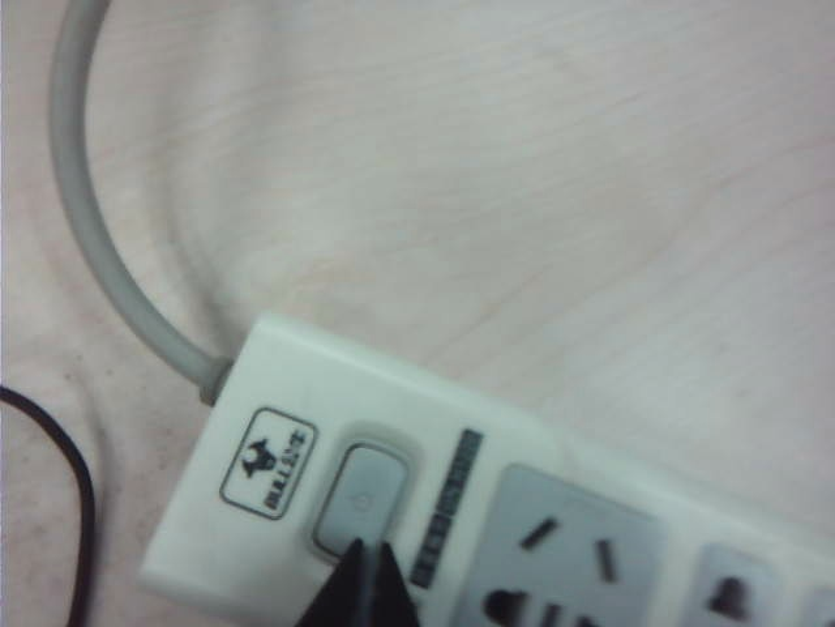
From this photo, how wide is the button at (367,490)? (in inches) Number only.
0.5

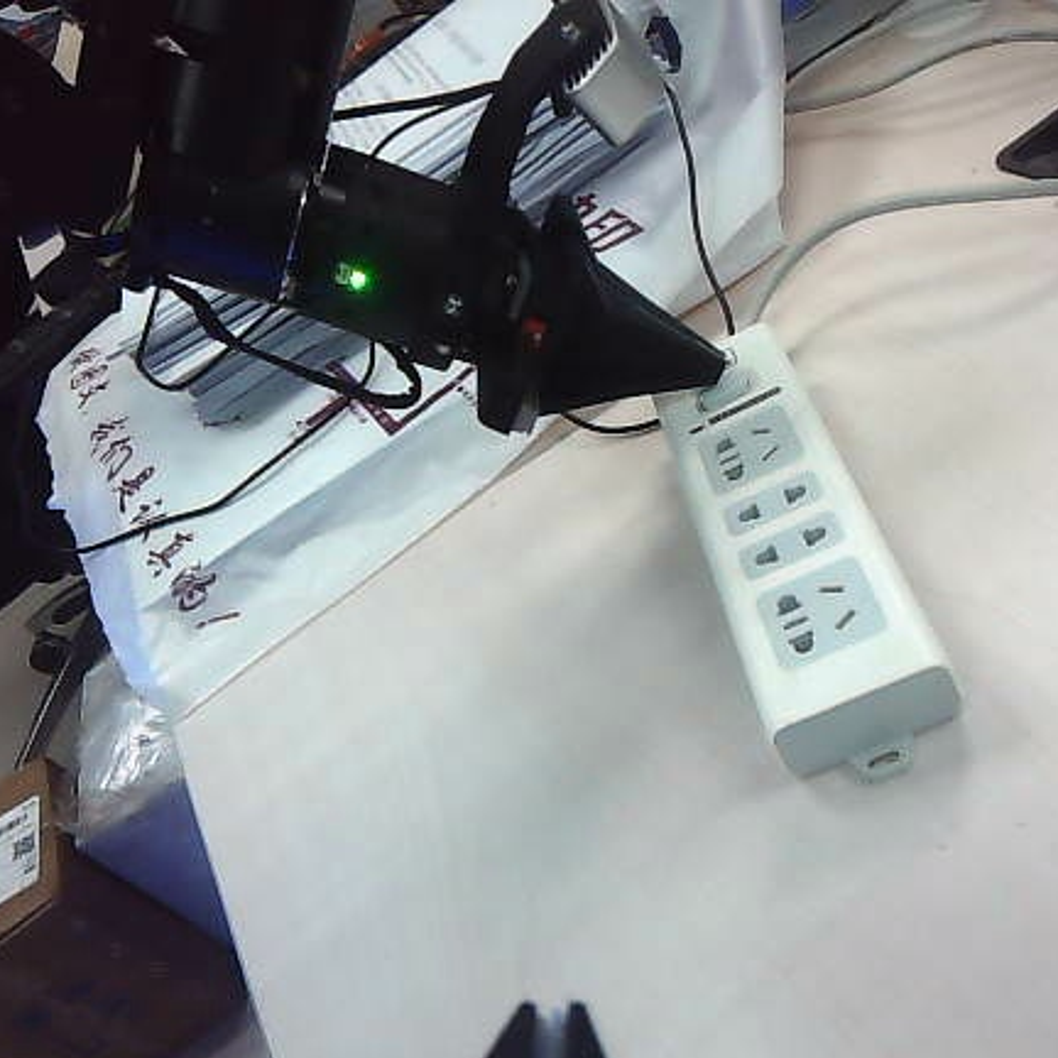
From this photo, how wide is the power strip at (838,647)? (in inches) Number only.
2.1

